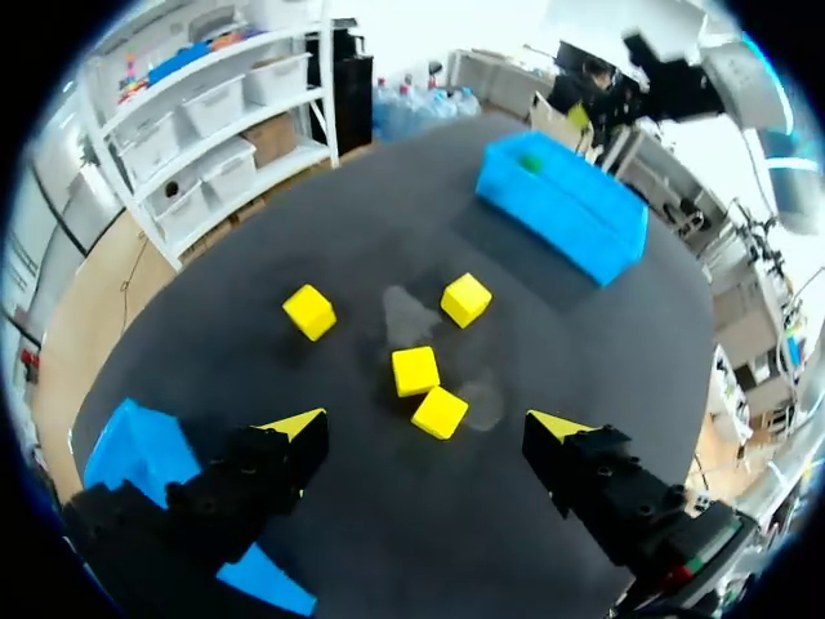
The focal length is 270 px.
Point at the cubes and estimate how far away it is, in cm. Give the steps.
Pixel: (415, 370)
Endpoints: (410, 348), (419, 393)
Size in the image = sqrt((419 - 410)^2 + (393 - 348)^2) = 46 px
Real size: about 3.5 cm
Depth = focal length * real size / size in the image = 270 * 3.5 / 46 = 20.5 cm
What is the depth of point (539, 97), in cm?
105.8
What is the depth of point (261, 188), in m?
1.156
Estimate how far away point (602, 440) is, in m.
0.071
